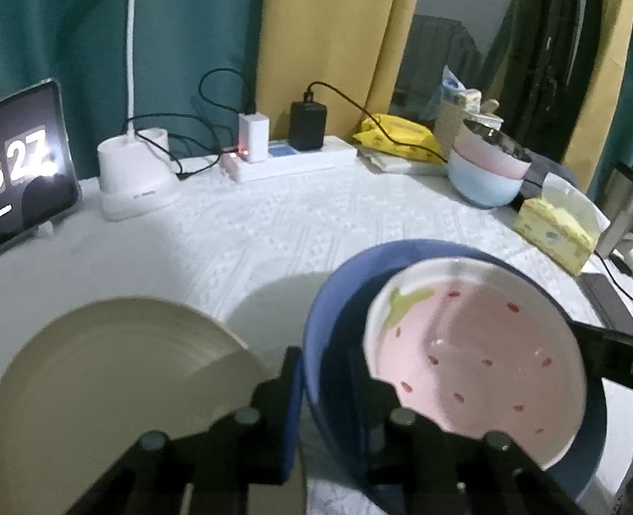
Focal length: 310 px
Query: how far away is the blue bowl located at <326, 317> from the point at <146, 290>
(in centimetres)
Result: 17.3 centimetres
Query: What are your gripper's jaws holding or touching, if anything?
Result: Seemingly the edge of the blue dish
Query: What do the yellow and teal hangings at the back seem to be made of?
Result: Fabric
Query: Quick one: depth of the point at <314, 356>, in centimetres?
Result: The camera is 11.5 centimetres from the point at <314, 356>.
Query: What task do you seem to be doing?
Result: Stacking or sorting dishes
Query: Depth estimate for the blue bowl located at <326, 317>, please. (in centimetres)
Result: 13.1 centimetres, roughly.
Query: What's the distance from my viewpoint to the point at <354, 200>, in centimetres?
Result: Depth: 37.6 centimetres.
